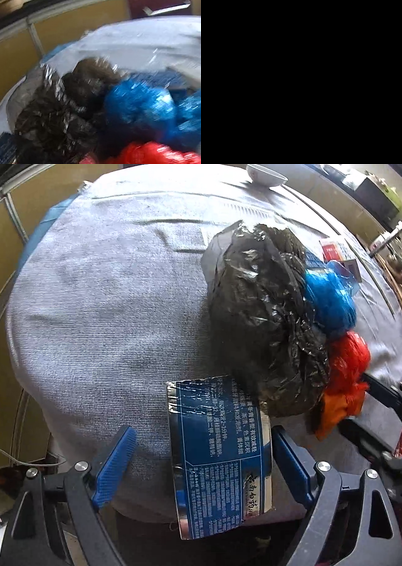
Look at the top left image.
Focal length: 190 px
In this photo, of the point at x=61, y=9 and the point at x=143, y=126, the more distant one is the point at x=61, y=9.
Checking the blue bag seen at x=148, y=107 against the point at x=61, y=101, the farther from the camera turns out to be the point at x=61, y=101.
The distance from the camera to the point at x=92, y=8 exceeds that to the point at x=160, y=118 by 58.6 centimeters.
